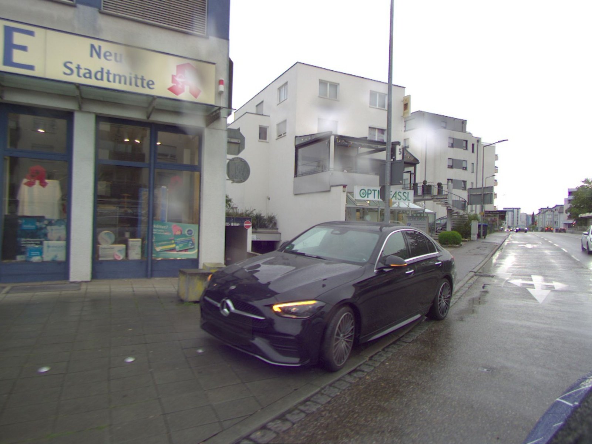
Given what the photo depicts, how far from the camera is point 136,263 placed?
717cm

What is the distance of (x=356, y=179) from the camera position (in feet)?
80.0

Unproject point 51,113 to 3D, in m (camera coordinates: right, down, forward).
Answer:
(-4.45, -1.90, 6.41)

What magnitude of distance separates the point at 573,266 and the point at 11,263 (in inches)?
647

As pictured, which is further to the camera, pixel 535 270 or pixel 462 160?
pixel 462 160

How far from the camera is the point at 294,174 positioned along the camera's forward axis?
28.0 meters

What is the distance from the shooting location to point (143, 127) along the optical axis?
7.54m

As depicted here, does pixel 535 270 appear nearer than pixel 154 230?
No

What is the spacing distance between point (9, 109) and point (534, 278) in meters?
12.8

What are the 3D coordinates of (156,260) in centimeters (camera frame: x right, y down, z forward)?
(-283, 75, 730)

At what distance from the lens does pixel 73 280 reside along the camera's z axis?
6.48 meters

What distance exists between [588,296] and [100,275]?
9.86 meters

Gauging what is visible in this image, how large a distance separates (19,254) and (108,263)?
4.96 feet

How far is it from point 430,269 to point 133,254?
549 cm

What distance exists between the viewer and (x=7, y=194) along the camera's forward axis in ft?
21.3

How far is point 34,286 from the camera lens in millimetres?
6025

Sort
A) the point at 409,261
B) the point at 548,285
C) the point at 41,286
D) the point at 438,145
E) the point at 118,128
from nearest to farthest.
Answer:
1. the point at 409,261
2. the point at 41,286
3. the point at 118,128
4. the point at 548,285
5. the point at 438,145

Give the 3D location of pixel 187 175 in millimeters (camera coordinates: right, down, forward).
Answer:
(-2431, -995, 8041)

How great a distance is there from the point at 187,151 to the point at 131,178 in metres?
7.13

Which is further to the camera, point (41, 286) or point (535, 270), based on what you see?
point (535, 270)

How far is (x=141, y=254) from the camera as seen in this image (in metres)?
7.29

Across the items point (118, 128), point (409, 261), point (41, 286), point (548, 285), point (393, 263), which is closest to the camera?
point (393, 263)

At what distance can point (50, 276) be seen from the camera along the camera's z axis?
6.43 m
